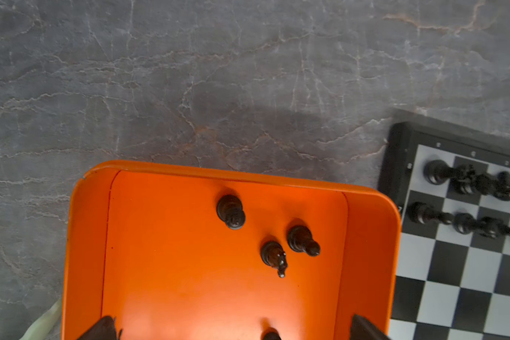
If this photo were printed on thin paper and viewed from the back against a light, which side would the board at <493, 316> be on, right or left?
left
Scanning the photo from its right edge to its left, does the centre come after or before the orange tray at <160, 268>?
before
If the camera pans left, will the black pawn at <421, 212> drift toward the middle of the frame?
no
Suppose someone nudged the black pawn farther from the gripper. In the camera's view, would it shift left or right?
right
